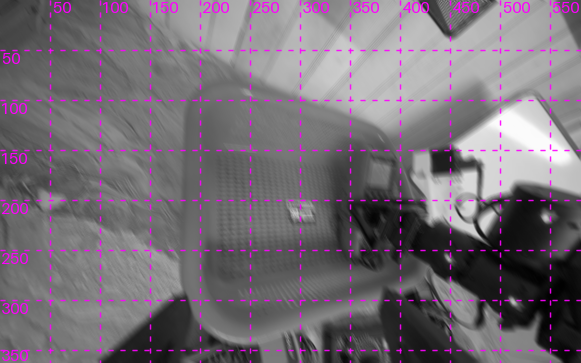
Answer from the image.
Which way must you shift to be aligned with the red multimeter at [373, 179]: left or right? Right
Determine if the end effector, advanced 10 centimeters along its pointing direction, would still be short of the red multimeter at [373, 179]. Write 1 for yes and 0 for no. 1
